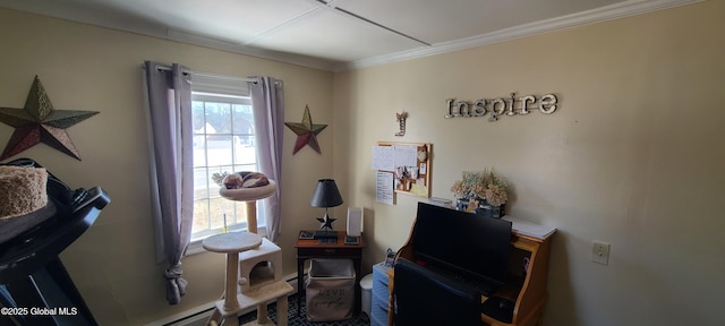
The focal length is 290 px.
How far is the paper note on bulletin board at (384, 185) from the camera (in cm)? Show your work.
Edges: (385, 171), (384, 203)
Physical size ≈ 28.2 cm
Apparent size = sqrt((385 - 384)^2 + (203 - 171)^2) = 32 px
Distance from the camera = focal length * physical size / apparent size = 290 * 28.2 / 32 = 255.6 cm
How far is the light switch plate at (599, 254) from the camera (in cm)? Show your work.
Edges: (601, 241), (601, 264)
Physical size ≈ 11.5 cm
Apparent size = 264 - 241 = 23 px
Distance from the camera = focal length * physical size / apparent size = 290 * 11.5 / 23 = 145.0 cm
